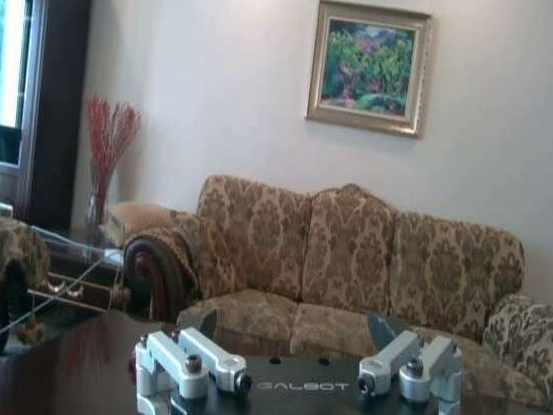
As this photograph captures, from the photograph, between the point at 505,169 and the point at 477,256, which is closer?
the point at 477,256

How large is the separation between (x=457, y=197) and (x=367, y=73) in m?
0.886

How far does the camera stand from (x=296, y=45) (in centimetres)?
236.4

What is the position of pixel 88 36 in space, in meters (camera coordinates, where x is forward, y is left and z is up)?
(2.551, 1.468, 1.001)

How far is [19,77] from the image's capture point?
221.3 cm

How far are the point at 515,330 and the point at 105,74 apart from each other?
295.7 centimetres

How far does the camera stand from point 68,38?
2.354 meters

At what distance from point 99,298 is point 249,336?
2.643 ft

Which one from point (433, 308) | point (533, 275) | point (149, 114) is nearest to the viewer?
point (433, 308)

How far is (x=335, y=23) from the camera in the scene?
2.315 meters

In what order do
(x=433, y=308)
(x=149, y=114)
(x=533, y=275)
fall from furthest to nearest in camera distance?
(x=149, y=114) > (x=533, y=275) > (x=433, y=308)

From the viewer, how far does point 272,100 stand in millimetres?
2383

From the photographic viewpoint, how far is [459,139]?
2.213 meters

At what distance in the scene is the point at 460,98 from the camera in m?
2.216

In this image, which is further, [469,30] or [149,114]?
[149,114]

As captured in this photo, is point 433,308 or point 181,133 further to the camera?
point 181,133

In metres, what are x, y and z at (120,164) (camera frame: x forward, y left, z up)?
(2.518, 1.204, 0.250)

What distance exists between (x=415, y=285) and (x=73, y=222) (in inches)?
99.70

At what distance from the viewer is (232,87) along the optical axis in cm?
242.1

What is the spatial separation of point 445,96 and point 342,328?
1483mm

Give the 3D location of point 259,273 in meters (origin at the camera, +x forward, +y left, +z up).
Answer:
(2.000, 0.100, -0.302)

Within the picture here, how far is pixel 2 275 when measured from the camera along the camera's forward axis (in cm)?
107.2

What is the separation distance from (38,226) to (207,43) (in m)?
1.550
